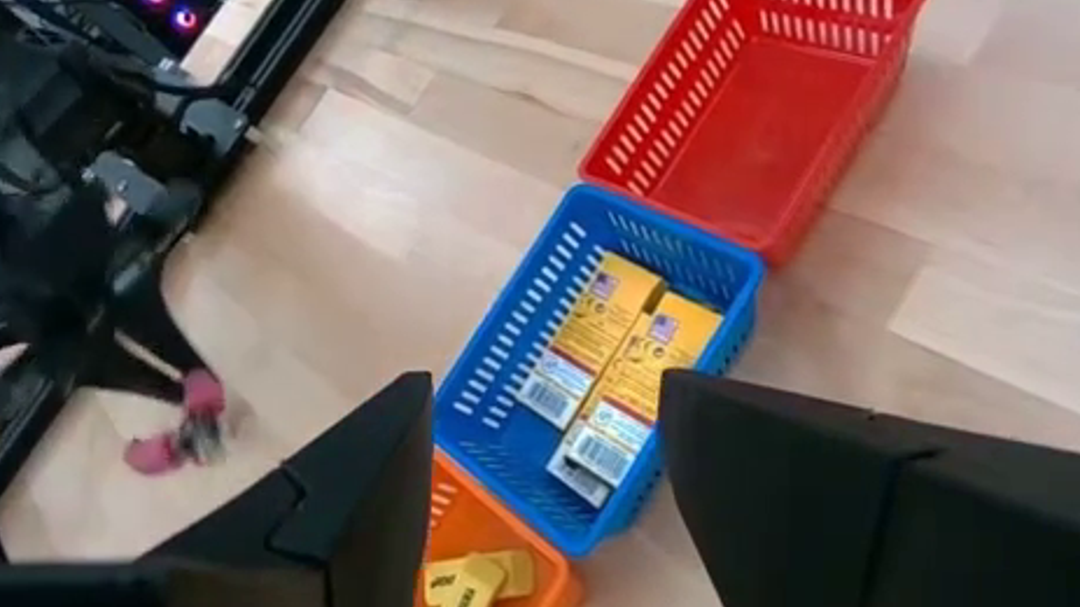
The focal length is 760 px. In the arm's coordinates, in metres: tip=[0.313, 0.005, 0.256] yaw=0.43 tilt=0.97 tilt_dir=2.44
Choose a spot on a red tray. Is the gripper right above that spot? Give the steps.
Red tray: at (756, 73)
Going straight down, the gripper lands at: (856, 583)
Offset right in the image ≈ 0.005 m, after correcting for the viewing angle (in raw pixels, the point is left of the landing spot)
Offset up in the image ≈ 0.273 m
Image right, in the arm's axes = (cos(yaw), sin(yaw)) = (cos(0.43), sin(0.43)) = (0.909, 0.417)
Image up, in the arm's axes = (-sin(yaw), cos(yaw)) = (-0.417, 0.909)
Move = offset right × image right + offset up × image up = 0.005 × (0.909, 0.417) + 0.273 × (-0.417, 0.909) = (-0.109, 0.250) m
Target = tip + move = (0.313, 0.005) + (-0.109, 0.250) = (0.204, 0.255) m
Distance to move = √((-0.109)² + 0.250²) = 0.273 m
Lined up (within 0.02 m)? 0.273 ≥ 0.02, so no
